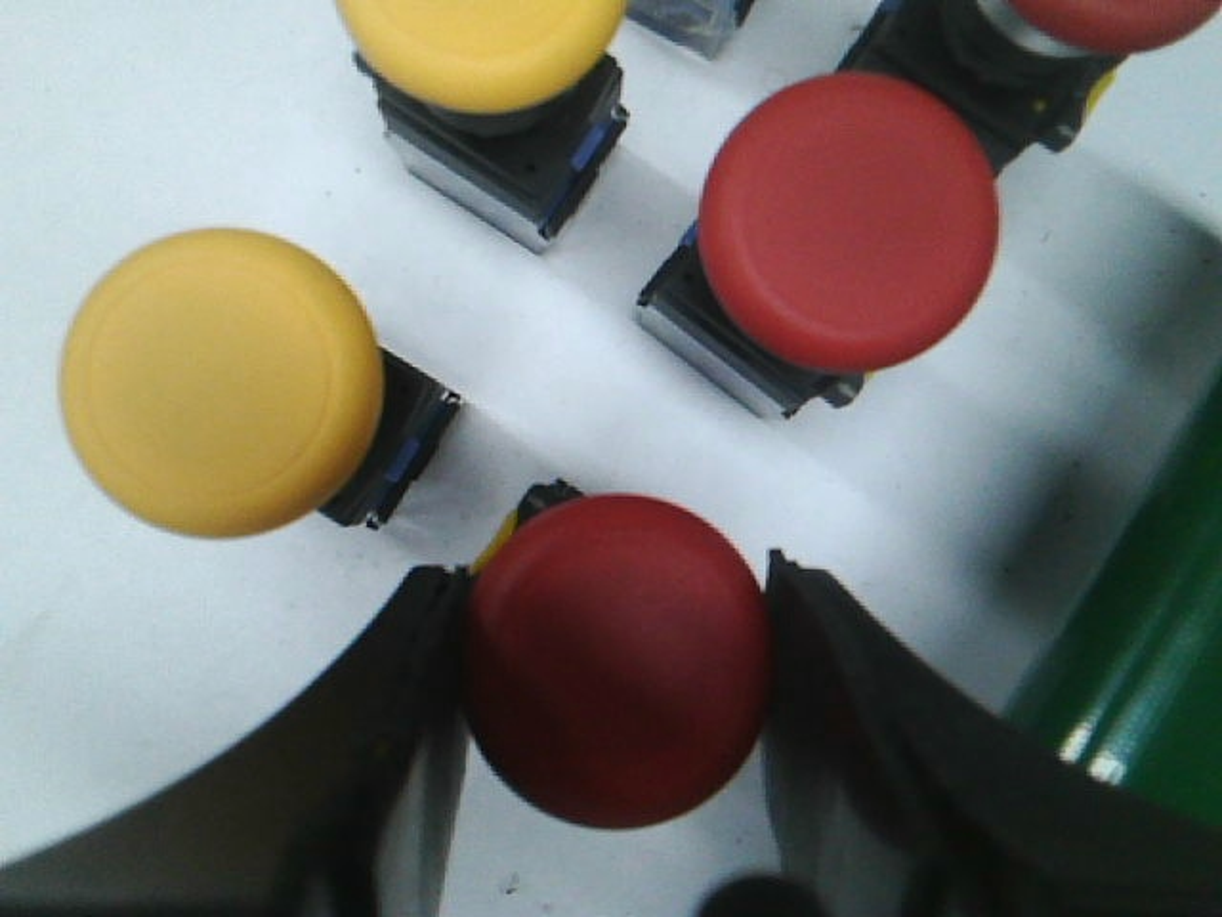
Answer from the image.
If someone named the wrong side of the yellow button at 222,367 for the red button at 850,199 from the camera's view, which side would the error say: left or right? left
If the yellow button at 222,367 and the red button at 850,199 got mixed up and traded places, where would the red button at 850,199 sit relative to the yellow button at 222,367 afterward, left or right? left
